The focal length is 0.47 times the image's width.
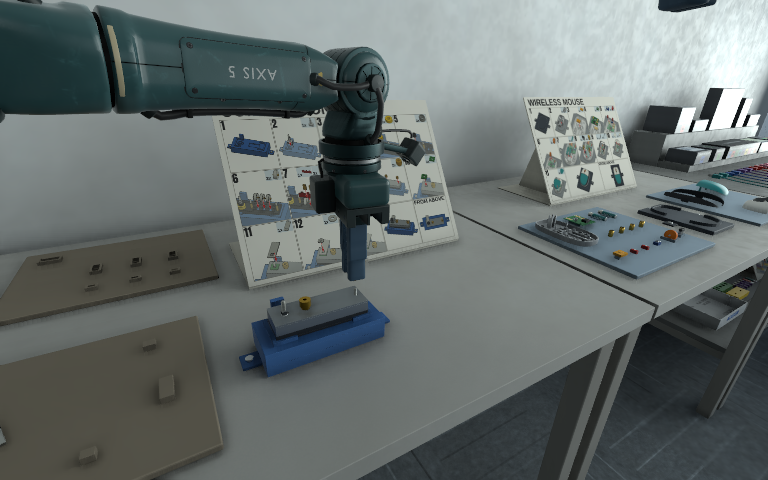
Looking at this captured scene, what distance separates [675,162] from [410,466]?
1.488 m

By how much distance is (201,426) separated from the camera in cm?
34.5

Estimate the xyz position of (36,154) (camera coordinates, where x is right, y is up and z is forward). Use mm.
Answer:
(-614, 151, 655)

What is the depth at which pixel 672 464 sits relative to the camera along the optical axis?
1.159 meters

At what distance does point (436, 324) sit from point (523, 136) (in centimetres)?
96.9

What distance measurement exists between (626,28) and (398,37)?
959mm

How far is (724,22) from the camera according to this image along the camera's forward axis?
163.2cm

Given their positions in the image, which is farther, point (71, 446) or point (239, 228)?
point (239, 228)

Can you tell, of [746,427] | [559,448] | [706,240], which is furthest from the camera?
[746,427]

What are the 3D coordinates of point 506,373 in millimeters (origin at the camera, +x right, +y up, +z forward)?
(141, -154, 427)

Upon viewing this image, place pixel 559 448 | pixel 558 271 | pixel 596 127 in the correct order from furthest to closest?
pixel 596 127 > pixel 559 448 > pixel 558 271

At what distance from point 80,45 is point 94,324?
41.4 centimetres

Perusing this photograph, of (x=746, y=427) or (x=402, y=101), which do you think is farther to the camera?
(x=746, y=427)

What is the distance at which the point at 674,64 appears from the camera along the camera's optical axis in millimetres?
1555

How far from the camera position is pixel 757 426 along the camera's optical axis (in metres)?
1.296

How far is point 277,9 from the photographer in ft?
2.494

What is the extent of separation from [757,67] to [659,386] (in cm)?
179.9

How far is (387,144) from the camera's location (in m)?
0.418

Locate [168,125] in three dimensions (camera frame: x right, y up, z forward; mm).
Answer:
(-429, 228, 738)

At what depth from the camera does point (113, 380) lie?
0.393 meters

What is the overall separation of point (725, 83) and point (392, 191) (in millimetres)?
2134

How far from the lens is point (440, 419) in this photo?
0.370m

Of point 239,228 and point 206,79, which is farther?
point 239,228
